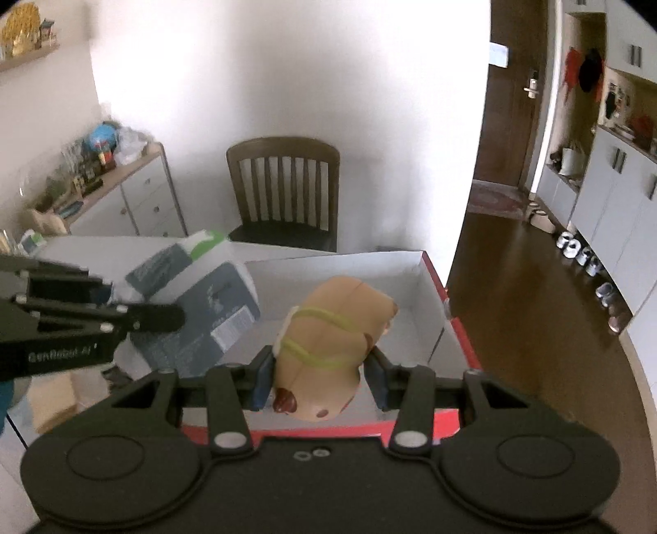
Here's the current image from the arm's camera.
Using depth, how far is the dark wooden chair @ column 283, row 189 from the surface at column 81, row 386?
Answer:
100.7 cm
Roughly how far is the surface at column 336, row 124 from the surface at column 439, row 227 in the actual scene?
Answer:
59.5 cm
